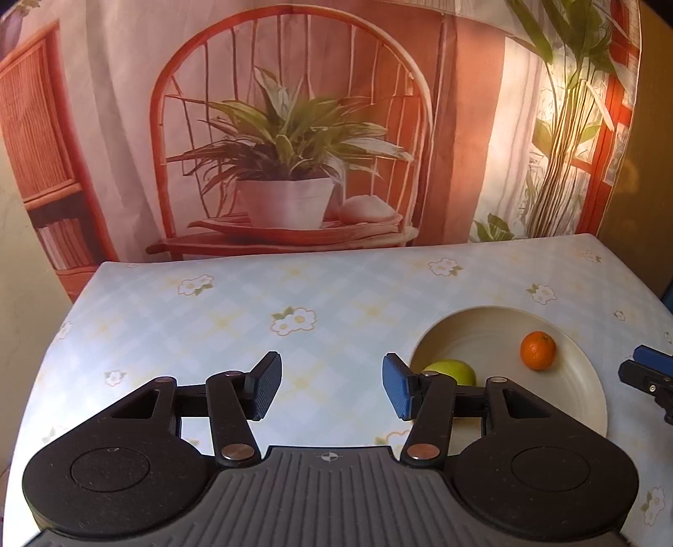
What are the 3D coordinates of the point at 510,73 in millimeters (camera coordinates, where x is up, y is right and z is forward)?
(299, 252, 319)

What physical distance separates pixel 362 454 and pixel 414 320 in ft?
0.794

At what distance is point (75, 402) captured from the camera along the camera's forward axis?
205 mm

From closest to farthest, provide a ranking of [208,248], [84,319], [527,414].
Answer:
[527,414] < [84,319] < [208,248]

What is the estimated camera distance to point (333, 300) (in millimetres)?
314

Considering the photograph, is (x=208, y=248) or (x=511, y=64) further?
(x=208, y=248)

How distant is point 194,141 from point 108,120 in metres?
0.136

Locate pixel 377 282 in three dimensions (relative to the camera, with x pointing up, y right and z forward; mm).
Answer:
(3, 47, 337)

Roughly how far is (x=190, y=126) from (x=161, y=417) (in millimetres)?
383

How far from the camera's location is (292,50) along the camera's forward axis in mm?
293

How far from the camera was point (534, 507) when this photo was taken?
3.8 centimetres

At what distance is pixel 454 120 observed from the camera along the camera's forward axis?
0.369 metres

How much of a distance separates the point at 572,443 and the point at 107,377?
328 mm

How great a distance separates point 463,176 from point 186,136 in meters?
0.399

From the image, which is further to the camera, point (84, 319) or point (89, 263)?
point (89, 263)

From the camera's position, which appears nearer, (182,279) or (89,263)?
(182,279)

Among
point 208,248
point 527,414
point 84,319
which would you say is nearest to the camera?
point 527,414

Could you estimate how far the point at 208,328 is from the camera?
0.284 metres

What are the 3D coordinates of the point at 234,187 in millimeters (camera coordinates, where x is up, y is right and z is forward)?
(133, -135, 407)

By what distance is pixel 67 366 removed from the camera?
235 millimetres

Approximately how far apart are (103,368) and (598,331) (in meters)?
0.530

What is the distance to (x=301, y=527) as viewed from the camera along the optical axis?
41 mm

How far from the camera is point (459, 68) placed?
0.318 metres
